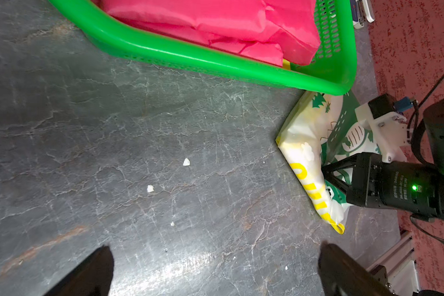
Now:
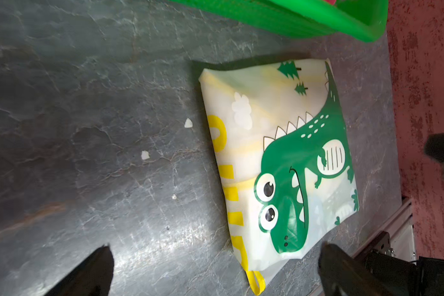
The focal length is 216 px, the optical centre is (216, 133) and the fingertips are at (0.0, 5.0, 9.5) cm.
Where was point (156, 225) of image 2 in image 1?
[156, 247]
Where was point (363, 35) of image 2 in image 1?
[331, 91]
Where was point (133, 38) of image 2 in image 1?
[145, 97]
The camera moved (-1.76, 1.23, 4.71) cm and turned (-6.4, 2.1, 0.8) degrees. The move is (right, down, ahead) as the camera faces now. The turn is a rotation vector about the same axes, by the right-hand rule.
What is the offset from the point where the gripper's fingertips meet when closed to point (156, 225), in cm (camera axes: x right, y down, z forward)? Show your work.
In image 1: (156, 247)
Lens distortion: small
Without the rotation = (156, 247) rotated by (6.4, -2.1, -0.8) degrees = (152, 220)
Disparity in y = 220 - 225 = -5 px, too small to triangulate
Depth by eye ~ 18.2 cm
Right of the camera ~ -5.1 cm
Down from the camera ~ 7.2 cm
From the fingertips = (right, down, depth) - fingertips = (-5.1, 7.2, 18.2) - (0.0, 5.0, 9.5) = (-5.1, 2.2, 8.7) cm
Would the fingertips close on that exact spot? no
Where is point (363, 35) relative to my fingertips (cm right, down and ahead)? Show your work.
In image 1: (331, 91)
Lens distortion: small
Without the rotation = (331, 91) rotated by (6.4, -2.1, -0.8) degrees = (323, 65)
Disparity in x = 323 - 363 = -40 px
Pixels from centre = 323 - 216 = 107 px
Depth = (focal length * move right - pixels from centre * move ahead) / disparity = (216 * (-1.76) - 107 * 4.71) / (-40) = (-380.16 - 503.97) / (-40) = -884.13 / (-40) = 22.1 cm
Right of the camera ~ 15.1 cm
Down from the camera ~ -9.4 cm
From the fingertips = (right, down, depth) - fingertips = (15.1, -9.4, 22.1) - (0.0, 5.0, 9.5) = (15.1, -14.4, 12.6) cm
Would the fingertips close on that exact spot? no
